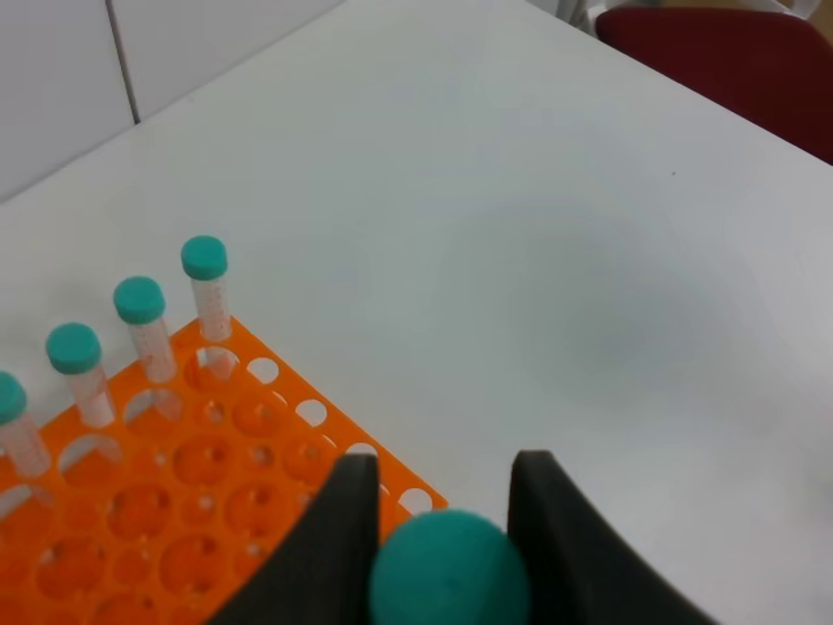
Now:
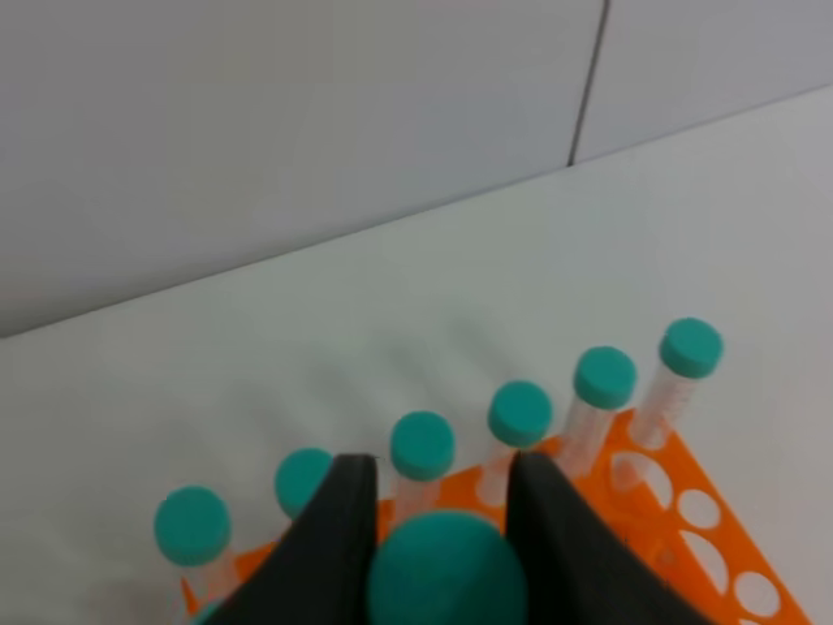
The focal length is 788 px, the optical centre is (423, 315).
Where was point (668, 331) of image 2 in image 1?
[182, 251]
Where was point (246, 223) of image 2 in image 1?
out of view
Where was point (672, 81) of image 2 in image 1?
[198, 31]
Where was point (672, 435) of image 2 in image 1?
[233, 324]
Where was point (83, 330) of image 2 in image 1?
out of view
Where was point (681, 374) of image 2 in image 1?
[202, 279]
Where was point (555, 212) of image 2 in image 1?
[133, 168]
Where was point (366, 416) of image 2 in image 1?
out of view
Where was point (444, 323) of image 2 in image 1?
[50, 291]
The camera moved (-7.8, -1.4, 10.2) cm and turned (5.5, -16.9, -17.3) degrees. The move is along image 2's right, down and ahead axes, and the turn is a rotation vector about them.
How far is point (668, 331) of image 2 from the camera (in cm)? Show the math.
In image 1: (182, 251)
Lens distortion: small
Corrected for the turn = (182, 251) rotated by (-5.5, 16.9, 17.3) degrees = (436, 296)
Parallax in x = 436 - 668 = -232 px
Pixels from centre = 436 - 423 = 13 px
Depth = (focal length * move right - pixels from centre * move ahead) / parallax = (788 * (-7.8) - 13 * 10.2) / (-232) = (-6146.4 - 132.6) / (-232) = -6279 / (-232) = 27.1 cm
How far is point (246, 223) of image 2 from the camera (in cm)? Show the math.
In image 1: out of view, so can't triangulate
Depth ≈ 40.1 cm
